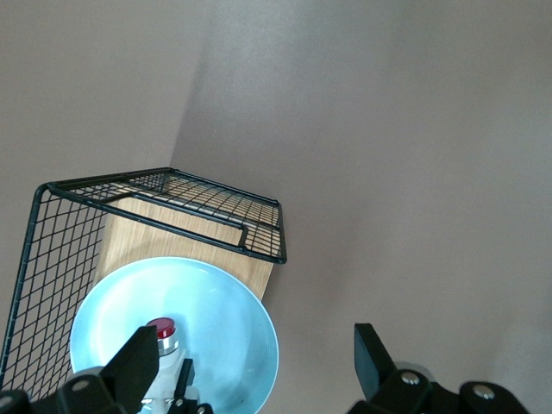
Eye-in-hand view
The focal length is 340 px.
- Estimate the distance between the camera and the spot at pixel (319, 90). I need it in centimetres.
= 43.0
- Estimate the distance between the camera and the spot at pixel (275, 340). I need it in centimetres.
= 29.2
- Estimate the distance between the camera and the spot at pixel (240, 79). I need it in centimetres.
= 42.7
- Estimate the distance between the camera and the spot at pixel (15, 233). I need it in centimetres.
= 45.5
